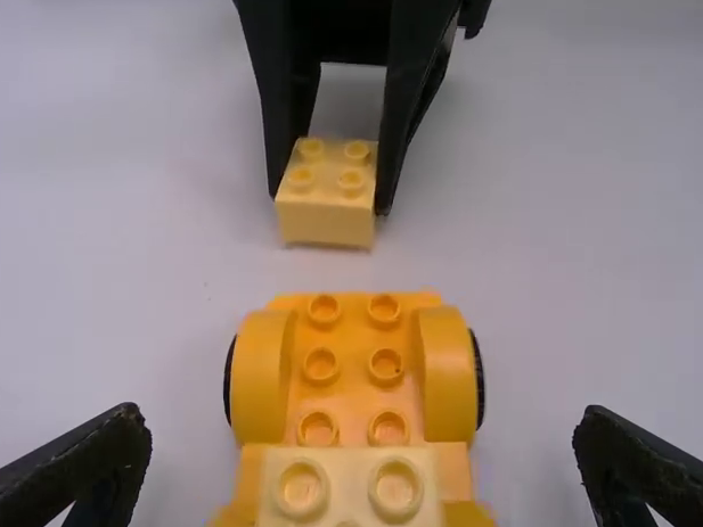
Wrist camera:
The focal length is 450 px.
Kindly provide the distance between pixel (541,309) and pixel (463,469).
a: 7.0 centimeters
b: 69.4 centimeters
c: 32.4 centimeters
d: 15.1 centimeters
=> a
the depth at pixel (426,304)?
a: 21.2 centimeters
b: 12.1 centimeters
c: 7.0 centimeters
=> b
Could you estimate how far pixel (42,265) is from the camera?
a: 16.5 centimeters
b: 28.7 centimeters
=> a
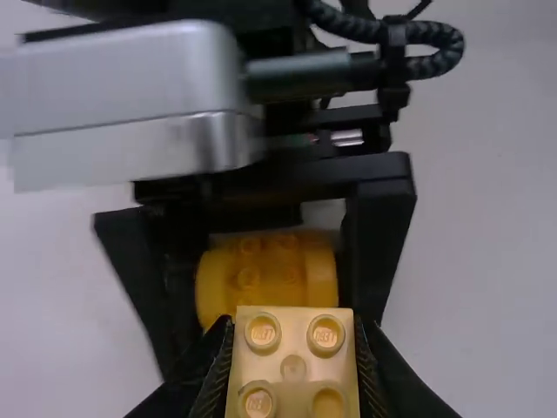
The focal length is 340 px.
Kindly provide the distance between pixel (122,389) and pixel (401,340).
a: 7.6 centimeters
b: 3.0 centimeters
c: 4.8 centimeters
d: 12.1 centimeters
=> d
the depth at pixel (122,389)?
a: 28.1 centimeters
b: 7.2 centimeters
c: 3.7 centimeters
d: 14.2 centimeters
=> d
Could you estimate how far pixel (401,340) is from the camera?
a: 9.9 centimeters
b: 14.6 centimeters
=> b
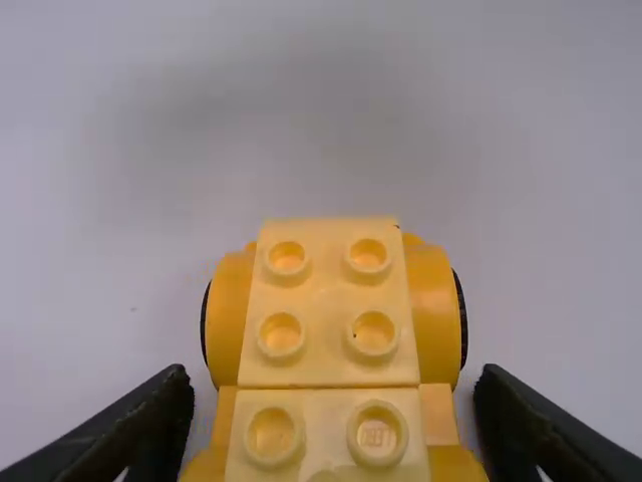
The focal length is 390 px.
Kindly provide the distance between pixel (457,417) and pixel (474,395).
=> 0.8 centimeters
the depth at pixel (474,395)?
a: 29.0 centimeters
b: 9.7 centimeters
c: 5.6 centimeters
d: 16.8 centimeters
=> b
Could you estimate how far pixel (610,251) is from the camera?
a: 12.4 centimeters
b: 25.5 centimeters
=> a
